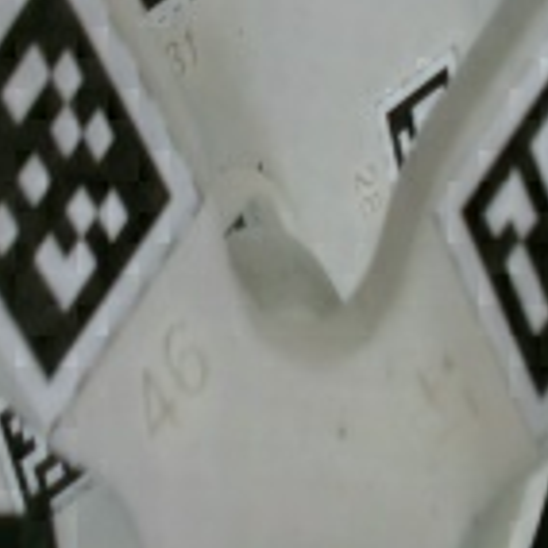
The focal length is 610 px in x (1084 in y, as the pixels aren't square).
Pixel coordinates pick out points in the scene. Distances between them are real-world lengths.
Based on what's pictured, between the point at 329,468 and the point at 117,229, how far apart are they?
0.033 m

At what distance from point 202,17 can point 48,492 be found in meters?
0.094

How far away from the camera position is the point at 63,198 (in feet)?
0.233

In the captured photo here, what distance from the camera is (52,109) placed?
0.070 metres

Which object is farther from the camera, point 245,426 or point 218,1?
point 218,1

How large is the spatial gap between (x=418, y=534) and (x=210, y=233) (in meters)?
0.038

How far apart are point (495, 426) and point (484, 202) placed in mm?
18

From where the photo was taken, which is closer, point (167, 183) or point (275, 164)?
point (167, 183)

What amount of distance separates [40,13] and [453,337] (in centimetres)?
5.7

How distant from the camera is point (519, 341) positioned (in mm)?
83

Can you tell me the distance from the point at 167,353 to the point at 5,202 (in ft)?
0.070

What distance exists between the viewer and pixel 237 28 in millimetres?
179

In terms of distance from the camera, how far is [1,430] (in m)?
0.183

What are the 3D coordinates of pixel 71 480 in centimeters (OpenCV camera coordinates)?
(-6.2, 3.6, 18.9)

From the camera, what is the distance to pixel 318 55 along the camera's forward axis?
183mm

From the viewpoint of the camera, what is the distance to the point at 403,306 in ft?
0.266

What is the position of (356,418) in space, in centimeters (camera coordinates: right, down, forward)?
(1.1, 1.1, 8.2)

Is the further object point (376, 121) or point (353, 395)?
point (376, 121)

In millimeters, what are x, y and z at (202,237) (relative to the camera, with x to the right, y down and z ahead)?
(-9, -3, 76)

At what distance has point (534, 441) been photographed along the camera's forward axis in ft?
0.281

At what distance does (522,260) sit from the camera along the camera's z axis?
8.1 centimetres
